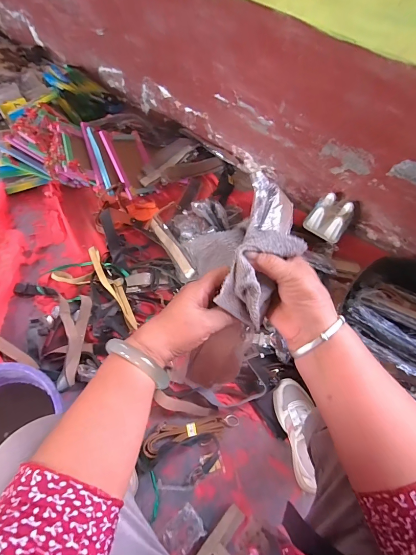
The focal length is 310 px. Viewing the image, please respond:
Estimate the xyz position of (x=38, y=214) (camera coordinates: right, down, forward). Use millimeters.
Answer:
(-577, -212, 1055)

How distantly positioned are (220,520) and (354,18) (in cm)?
113.5

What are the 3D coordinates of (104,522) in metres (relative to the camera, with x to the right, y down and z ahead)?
(-0.085, 0.202, 0.256)

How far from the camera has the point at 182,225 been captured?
2.883ft

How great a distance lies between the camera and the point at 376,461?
28.1 centimetres

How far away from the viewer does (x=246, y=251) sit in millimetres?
316

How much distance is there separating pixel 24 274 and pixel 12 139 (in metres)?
0.441

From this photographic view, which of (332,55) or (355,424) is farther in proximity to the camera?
(332,55)

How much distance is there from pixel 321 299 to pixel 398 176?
73.7 cm

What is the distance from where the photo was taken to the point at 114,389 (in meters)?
0.281

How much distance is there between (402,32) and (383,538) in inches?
34.54

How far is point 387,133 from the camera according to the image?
2.585 ft

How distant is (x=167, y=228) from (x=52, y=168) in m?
0.398

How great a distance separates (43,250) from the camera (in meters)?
0.978

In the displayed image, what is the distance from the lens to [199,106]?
43.32 inches

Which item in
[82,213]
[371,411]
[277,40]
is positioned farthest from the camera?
[82,213]

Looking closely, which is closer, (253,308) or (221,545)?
(253,308)

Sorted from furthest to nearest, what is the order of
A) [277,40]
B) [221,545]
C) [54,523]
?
1. [277,40]
2. [221,545]
3. [54,523]

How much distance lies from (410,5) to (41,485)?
3.150ft

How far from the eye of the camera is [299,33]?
749 mm

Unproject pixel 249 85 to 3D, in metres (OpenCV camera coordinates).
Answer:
(0.122, -0.571, 0.922)

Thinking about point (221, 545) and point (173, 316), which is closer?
point (173, 316)

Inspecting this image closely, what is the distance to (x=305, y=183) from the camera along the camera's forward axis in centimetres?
107.3
